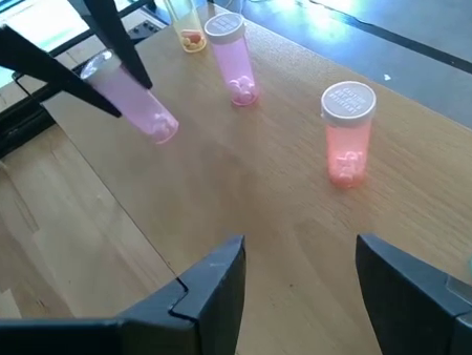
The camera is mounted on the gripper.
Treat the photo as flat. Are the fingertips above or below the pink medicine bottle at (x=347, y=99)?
below
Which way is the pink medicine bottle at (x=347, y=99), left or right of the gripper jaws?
right
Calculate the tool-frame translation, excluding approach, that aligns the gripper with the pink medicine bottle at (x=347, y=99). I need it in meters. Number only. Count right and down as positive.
0.025, -0.038
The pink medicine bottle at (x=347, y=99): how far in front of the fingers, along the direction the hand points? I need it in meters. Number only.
0.076
